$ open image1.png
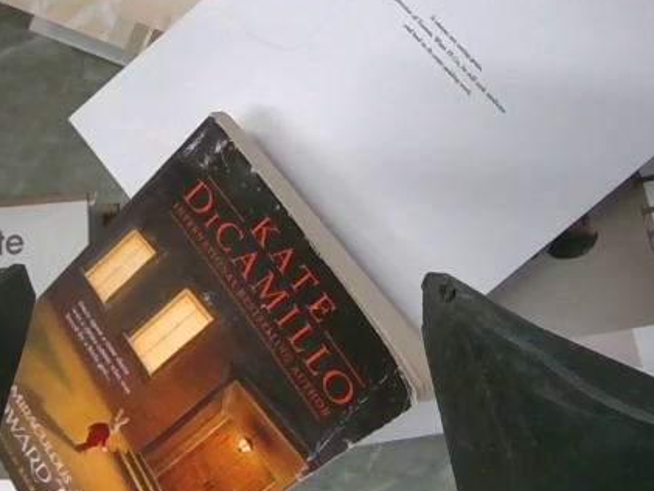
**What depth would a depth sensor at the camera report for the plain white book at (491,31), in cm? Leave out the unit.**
28.1

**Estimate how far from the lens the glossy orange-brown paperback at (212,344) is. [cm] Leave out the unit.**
26.7

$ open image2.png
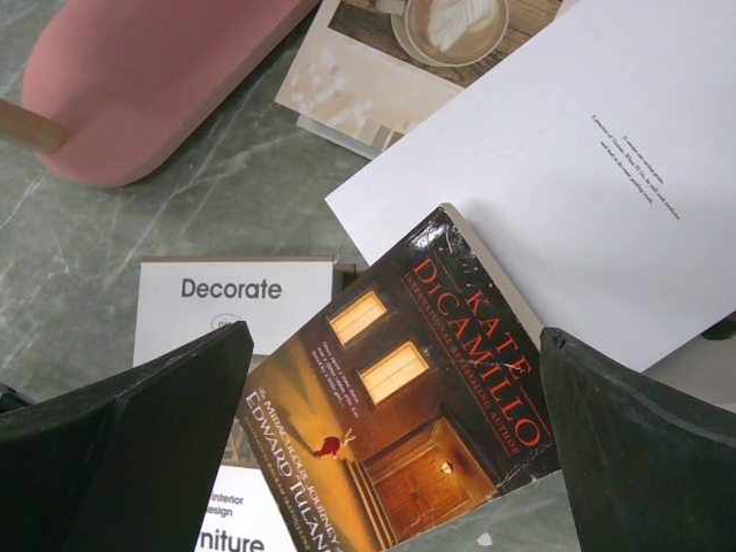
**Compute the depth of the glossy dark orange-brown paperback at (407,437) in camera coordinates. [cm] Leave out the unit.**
25.7

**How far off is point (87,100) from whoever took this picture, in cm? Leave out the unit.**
44.4

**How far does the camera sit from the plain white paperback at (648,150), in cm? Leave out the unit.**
24.0

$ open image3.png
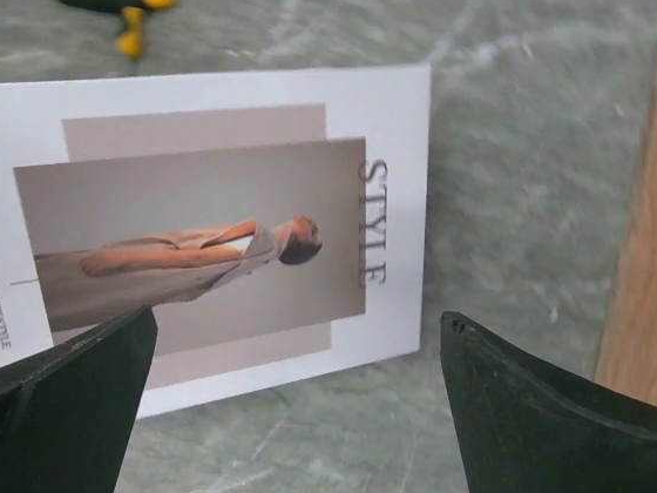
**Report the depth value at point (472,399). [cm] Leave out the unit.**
11.7

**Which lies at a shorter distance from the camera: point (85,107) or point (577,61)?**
point (85,107)

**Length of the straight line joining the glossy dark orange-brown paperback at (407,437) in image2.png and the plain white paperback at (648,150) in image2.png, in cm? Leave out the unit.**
19.1

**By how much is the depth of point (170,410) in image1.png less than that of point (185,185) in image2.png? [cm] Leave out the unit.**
15.9

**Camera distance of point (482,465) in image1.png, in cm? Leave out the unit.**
11.7

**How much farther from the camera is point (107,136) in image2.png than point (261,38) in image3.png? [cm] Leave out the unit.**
8.0

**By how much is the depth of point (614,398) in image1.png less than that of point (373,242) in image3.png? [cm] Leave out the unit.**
17.5

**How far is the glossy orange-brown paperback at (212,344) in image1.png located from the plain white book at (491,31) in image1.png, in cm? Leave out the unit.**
17.1

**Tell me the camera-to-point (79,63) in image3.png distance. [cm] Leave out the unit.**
34.3

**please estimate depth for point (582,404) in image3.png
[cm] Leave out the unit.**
8.0

